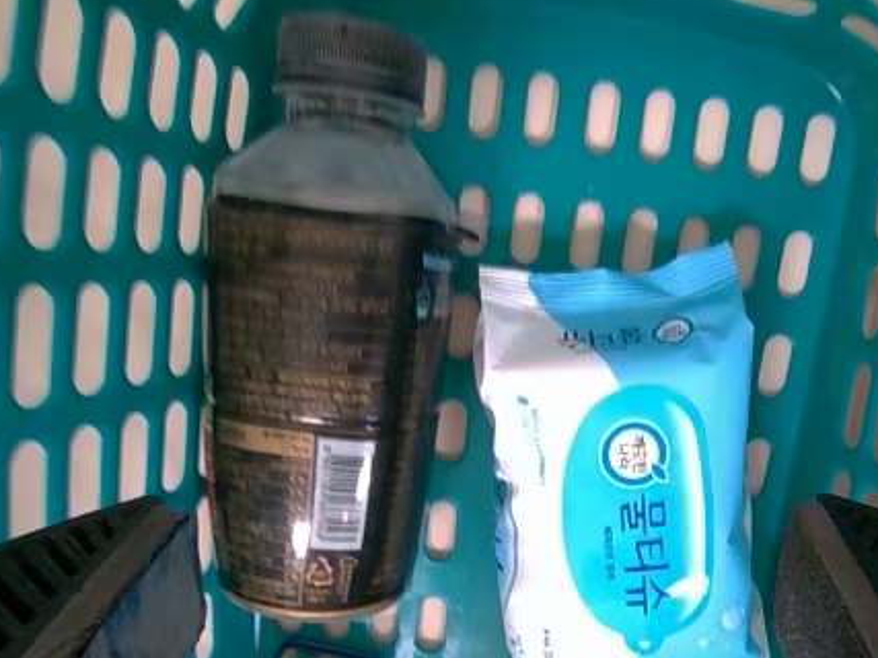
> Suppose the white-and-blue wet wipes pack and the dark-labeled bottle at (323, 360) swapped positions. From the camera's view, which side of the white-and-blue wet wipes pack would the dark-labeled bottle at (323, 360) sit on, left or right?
right
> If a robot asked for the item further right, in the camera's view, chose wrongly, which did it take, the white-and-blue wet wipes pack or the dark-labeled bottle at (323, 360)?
the dark-labeled bottle
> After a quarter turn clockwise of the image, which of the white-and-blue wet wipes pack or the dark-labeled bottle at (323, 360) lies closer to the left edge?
the white-and-blue wet wipes pack
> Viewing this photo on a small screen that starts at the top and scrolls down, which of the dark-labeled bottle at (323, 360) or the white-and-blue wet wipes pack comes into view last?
the white-and-blue wet wipes pack
